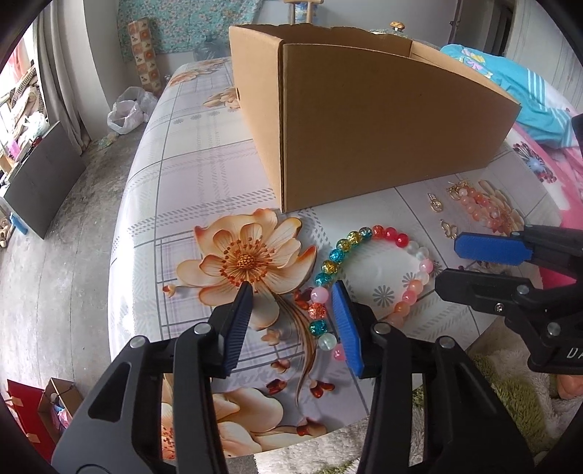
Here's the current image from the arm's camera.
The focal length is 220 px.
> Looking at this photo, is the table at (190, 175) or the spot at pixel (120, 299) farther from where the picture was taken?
The table at (190, 175)
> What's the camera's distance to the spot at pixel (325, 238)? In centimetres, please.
15.2 cm
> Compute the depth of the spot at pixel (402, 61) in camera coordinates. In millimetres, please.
77 mm
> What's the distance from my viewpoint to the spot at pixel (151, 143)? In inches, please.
8.4 in
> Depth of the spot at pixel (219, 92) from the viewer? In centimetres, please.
29.3 cm
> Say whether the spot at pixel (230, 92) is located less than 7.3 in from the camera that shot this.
Nope
